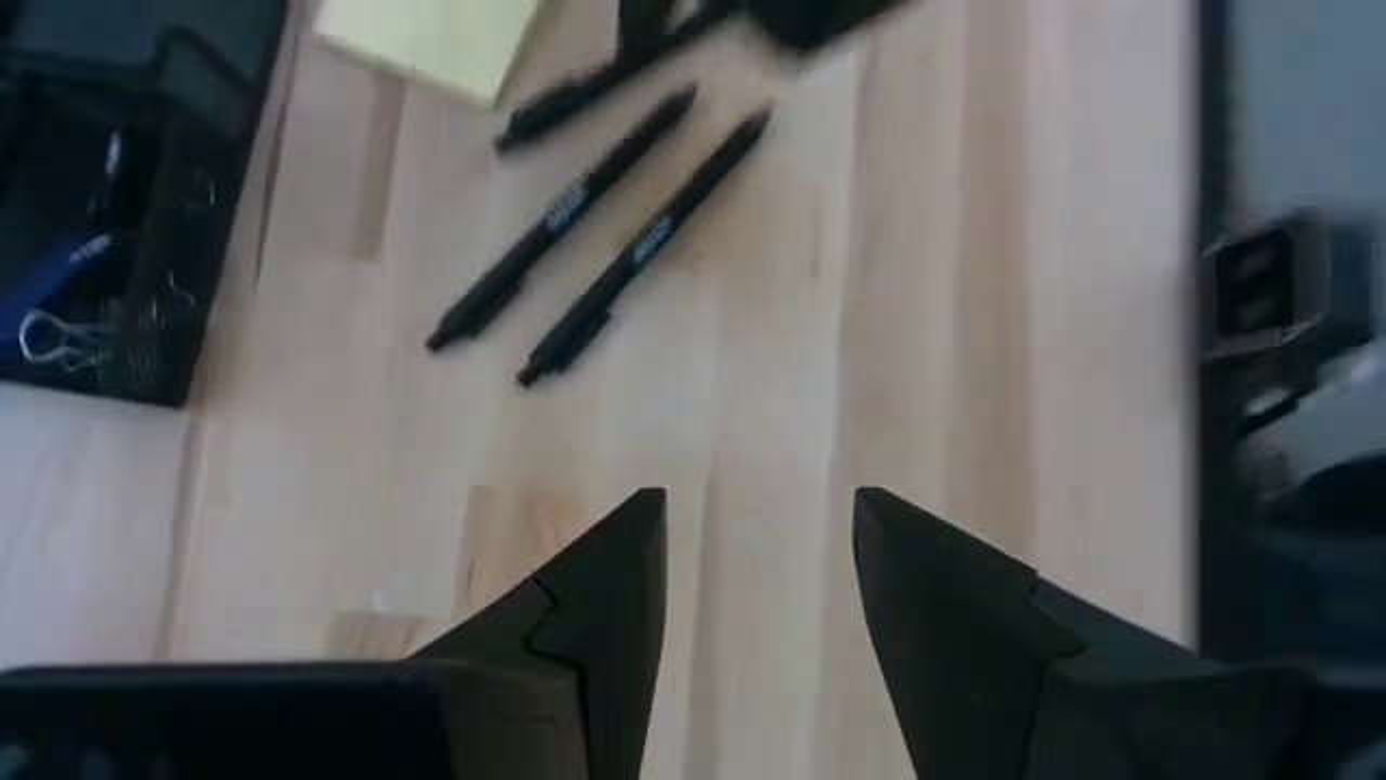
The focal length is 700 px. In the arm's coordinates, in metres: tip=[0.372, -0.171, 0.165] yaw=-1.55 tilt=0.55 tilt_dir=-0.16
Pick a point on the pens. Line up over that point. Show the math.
Pens: at (635, 258)
Where the gripper would land: (683, 528)
Error right in the image: about -0.019 m
Error up in the image: about 0.099 m
Image right, in the arm's axes = (cos(yaw), sin(yaw)) = (cos(-1.55), sin(-1.55)) = (0.021, -1.000)
Image up, in the arm's axes = (-sin(yaw), cos(yaw)) = (1.000, 0.021)
Move = error right * image right + error up * image up = -0.019 * (0.021, -1.000) + 0.099 * (1.000, 0.021) = (0.099, 0.021) m
Target = tip + move = (0.372, -0.171) + (0.099, 0.021) = (0.471, -0.150) m
Length of the move = sqrt(0.099^2 + 0.021^2) = 0.101 m
Already lined up (within 0.02 m)? 0.101 >= 0.02, so no
